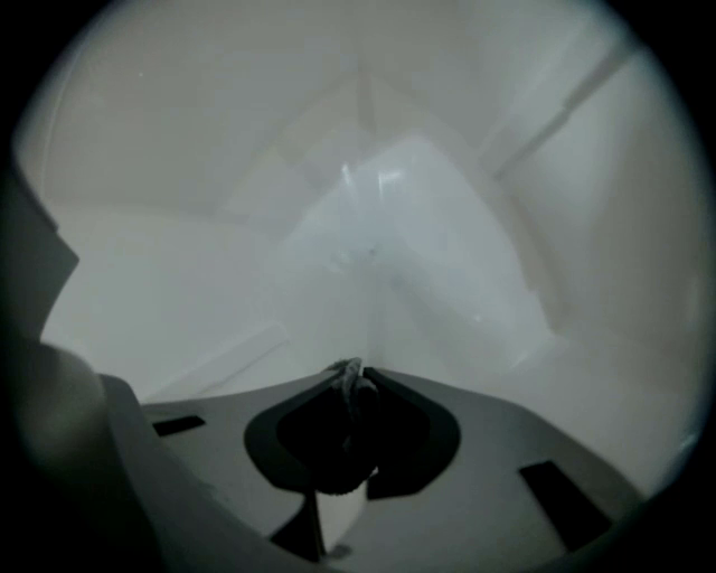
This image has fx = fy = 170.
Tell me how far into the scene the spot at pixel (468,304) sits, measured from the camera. 9.9 centimetres
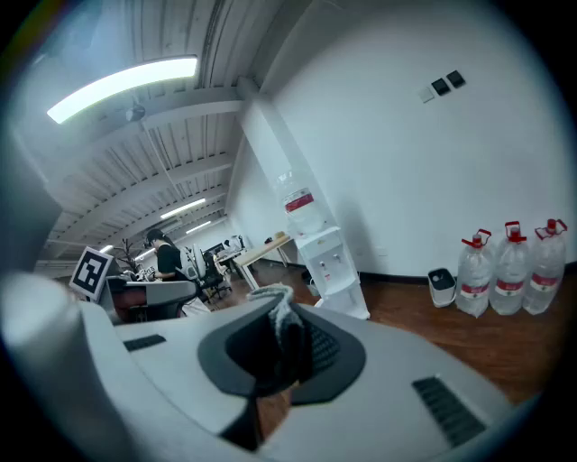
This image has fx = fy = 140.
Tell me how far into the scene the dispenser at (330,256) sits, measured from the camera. 84.8 centimetres
